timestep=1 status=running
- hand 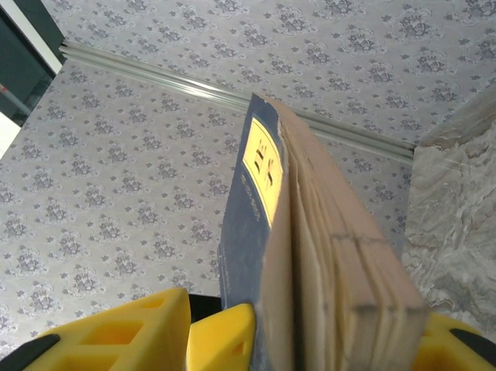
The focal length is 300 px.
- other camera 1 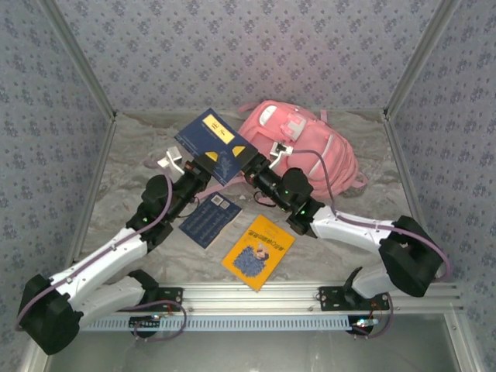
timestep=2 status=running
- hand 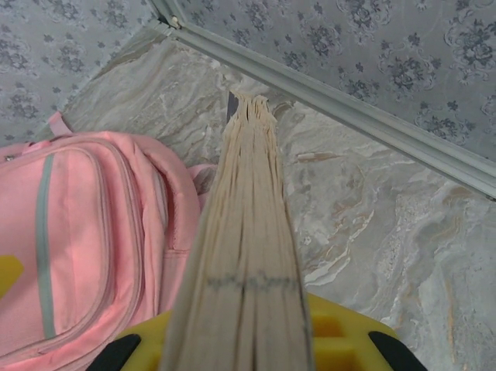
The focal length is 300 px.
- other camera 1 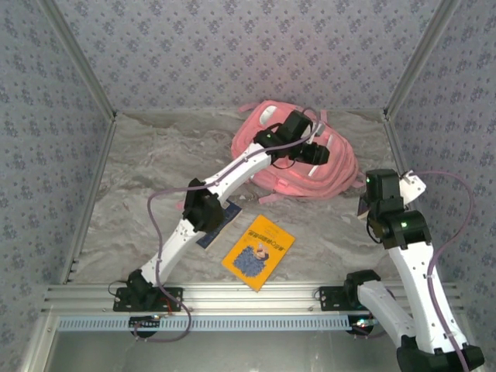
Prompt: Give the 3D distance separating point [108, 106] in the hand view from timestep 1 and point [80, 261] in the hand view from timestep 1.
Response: Approximately 0.385 metres.

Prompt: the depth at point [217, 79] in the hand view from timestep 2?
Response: Looks like 0.458 metres.

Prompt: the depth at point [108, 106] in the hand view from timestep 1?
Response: About 0.767 metres from the camera.

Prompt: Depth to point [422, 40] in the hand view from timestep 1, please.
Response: Around 0.503 metres.

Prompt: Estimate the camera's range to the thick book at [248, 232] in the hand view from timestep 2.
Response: The depth is 0.066 metres.

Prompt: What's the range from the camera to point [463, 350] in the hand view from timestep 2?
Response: The camera is 0.254 metres from point [463, 350] in the hand view from timestep 2.

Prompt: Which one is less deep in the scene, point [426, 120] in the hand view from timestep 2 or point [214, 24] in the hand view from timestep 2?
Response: I'd say point [426, 120] in the hand view from timestep 2.

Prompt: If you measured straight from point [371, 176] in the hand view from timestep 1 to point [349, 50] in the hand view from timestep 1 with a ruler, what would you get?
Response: ~0.319 metres

